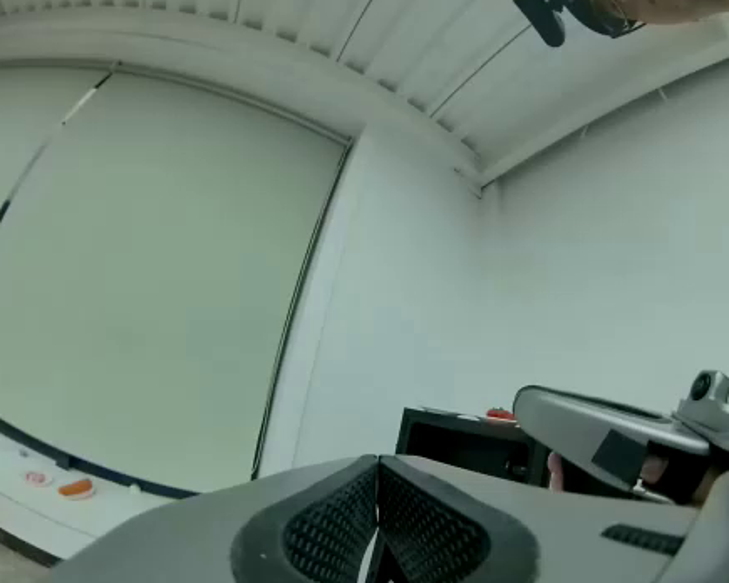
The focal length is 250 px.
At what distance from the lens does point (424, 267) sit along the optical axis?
1358 mm

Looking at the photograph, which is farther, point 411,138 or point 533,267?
point 411,138

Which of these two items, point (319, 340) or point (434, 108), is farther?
point (434, 108)

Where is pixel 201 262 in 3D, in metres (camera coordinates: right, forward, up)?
(-0.735, 1.067, 0.150)

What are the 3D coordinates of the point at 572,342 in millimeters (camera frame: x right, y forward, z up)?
(959, 953, -207)

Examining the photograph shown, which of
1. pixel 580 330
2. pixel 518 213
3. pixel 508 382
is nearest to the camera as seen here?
pixel 580 330

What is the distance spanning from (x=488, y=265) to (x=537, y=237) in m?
0.338

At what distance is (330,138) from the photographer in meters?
1.539

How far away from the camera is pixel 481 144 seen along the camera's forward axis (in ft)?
5.431

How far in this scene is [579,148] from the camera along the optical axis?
1168 mm

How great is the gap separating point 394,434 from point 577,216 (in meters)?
1.465

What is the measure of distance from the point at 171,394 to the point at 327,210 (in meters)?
1.143

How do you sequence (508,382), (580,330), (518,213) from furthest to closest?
(518,213) → (508,382) → (580,330)

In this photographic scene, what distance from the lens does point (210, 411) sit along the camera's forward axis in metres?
0.924

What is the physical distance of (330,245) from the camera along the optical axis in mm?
1155

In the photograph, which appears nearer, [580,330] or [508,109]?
[580,330]

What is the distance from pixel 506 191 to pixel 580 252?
2.449ft

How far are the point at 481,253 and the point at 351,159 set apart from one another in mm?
981

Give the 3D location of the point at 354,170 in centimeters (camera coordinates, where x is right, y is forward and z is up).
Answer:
(-5.6, 132.8, 65.1)

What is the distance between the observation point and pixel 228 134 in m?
1.265

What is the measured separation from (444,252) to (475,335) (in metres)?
0.523

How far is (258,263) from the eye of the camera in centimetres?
118.0

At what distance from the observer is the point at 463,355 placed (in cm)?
132.2
